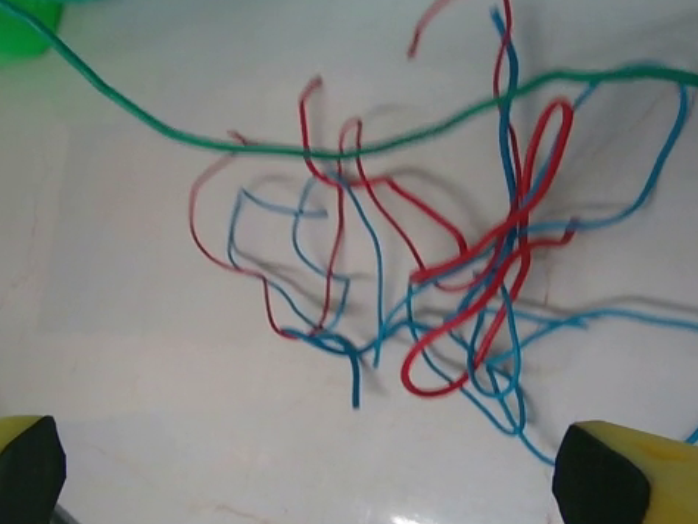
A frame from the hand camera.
Which sits closer to the camera, the spot at <108, 412> or the table seen at <274, 504>, in this frame? Reply in plain English.
The table seen at <274, 504>, I think.
The spot at <279, 471> vs the spot at <439, 174>, which is nearer the lens? Reply in plain English.
The spot at <439, 174> is nearer the lens.
The spot at <286, 486> — depth? In cm, please. Reply in plain English.
Roughly 26.9 cm from the viewpoint.
Please report the distance between the lens and the spot at <647, 183>. In cm, please. Reply in plain English.
18.8 cm from the camera.
